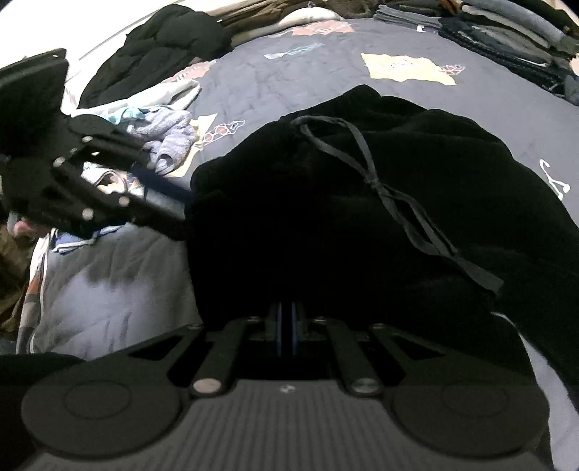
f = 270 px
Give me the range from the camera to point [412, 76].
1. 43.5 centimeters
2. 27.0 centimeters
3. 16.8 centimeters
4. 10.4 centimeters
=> 1
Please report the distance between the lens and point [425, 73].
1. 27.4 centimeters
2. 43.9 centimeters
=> 2
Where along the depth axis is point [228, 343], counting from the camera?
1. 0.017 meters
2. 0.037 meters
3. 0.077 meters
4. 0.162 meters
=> 3
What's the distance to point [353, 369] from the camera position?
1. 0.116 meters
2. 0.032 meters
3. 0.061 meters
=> 3
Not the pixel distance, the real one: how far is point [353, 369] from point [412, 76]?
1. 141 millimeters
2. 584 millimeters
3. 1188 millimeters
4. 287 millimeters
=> 2
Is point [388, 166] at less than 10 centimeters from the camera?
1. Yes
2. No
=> 2
